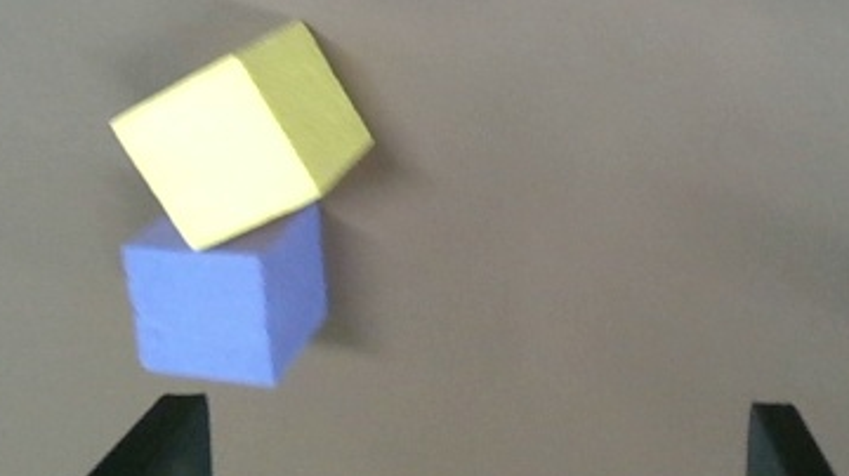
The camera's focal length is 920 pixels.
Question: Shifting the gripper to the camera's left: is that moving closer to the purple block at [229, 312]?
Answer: Yes

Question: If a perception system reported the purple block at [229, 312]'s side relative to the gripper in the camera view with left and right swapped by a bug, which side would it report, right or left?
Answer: Right

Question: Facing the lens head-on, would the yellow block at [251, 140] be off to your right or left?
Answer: Right

